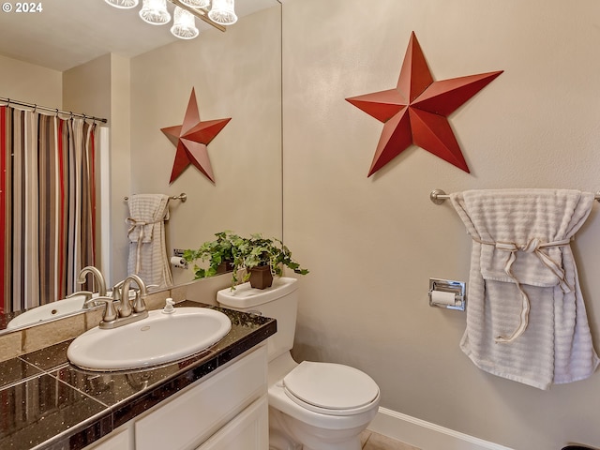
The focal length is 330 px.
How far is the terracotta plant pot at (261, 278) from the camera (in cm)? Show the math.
Edge pixels: (261, 265), (261, 289)
Physical span ≈ 12.2 cm
Span in pixels = 289 − 265 = 24 px
Distance from the camera = focal length × physical span ÷ span in pixels = 330 × 12.2 ÷ 24 = 167.7 cm
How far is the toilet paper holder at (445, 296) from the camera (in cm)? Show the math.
Edge pixels: (428, 294), (466, 294)
Physical span ≈ 18.3 cm
Span in pixels = 466 − 428 = 38 px
Distance from the camera = focal length × physical span ÷ span in pixels = 330 × 18.3 ÷ 38 = 158.9 cm
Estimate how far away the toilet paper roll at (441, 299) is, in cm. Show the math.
Edge pixels: (430, 296), (455, 299)
Physical span ≈ 12.0 cm
Span in pixels = √((455 − 430)² + (299 − 296)²) = 25 px
Distance from the camera = focal length × physical span ÷ span in pixels = 330 × 12.0 ÷ 25 = 158.4 cm
